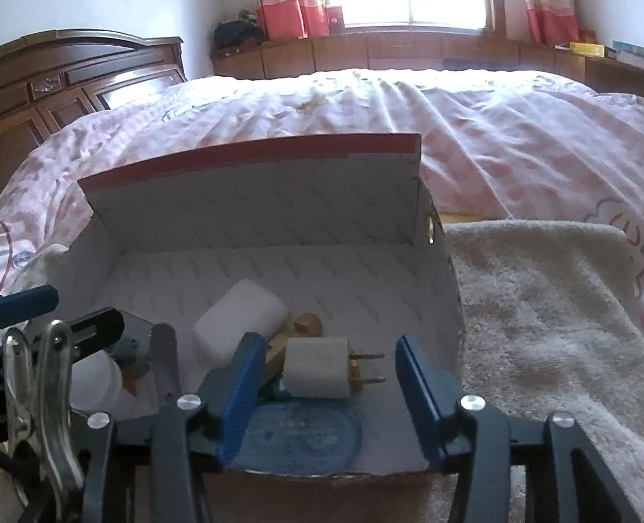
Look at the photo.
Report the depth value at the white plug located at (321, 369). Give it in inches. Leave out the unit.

5.2

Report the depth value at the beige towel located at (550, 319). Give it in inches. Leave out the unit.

6.5

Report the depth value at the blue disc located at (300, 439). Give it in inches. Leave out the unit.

5.2

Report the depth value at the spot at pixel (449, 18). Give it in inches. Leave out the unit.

75.8

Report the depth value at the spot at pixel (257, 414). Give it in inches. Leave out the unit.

5.7

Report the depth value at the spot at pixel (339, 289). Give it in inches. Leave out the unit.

8.1

